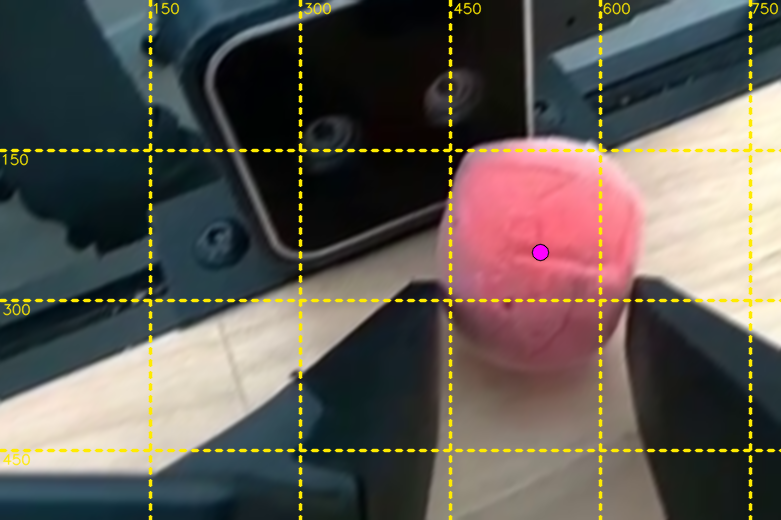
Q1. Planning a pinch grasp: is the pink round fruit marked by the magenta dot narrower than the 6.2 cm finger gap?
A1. Yes.

